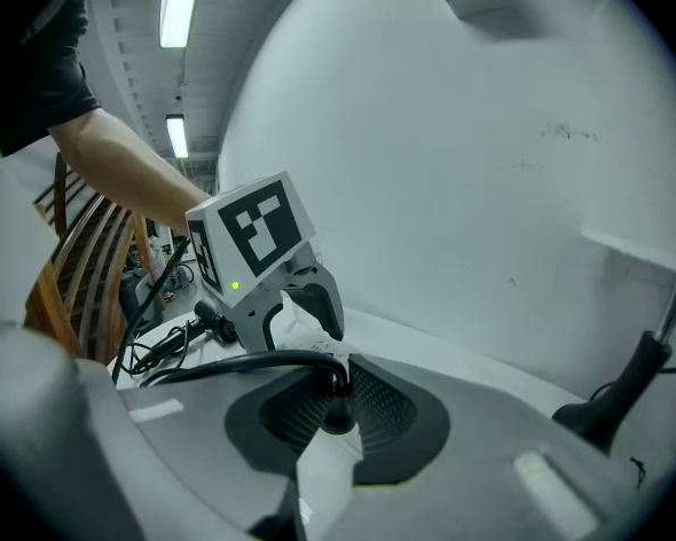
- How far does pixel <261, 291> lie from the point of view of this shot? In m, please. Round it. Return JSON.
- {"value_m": 0.14}
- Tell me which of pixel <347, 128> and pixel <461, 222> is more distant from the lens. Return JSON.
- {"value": "pixel <347, 128>"}
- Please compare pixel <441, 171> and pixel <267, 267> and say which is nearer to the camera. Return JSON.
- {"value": "pixel <267, 267>"}
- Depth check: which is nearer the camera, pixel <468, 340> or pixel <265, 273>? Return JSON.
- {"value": "pixel <265, 273>"}
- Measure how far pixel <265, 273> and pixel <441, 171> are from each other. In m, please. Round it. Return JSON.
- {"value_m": 0.25}
